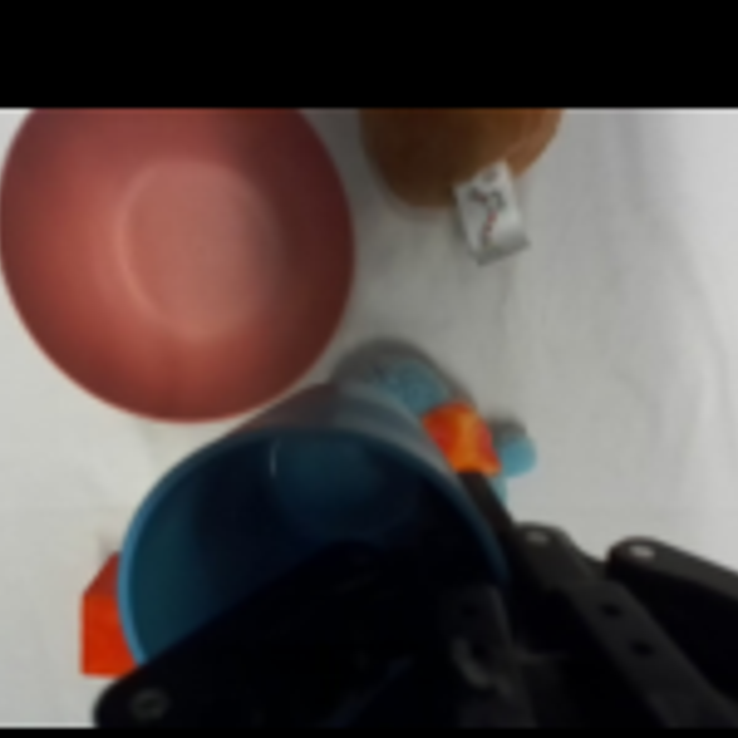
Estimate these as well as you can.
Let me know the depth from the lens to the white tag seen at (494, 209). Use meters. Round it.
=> 0.29 m, roughly.
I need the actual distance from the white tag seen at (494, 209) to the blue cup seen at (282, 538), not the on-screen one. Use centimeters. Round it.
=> About 19 cm, straight-line.
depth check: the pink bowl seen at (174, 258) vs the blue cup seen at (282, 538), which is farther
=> The pink bowl is deeper.
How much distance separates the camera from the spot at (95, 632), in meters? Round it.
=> 0.35 m.
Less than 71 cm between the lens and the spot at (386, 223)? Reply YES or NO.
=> YES
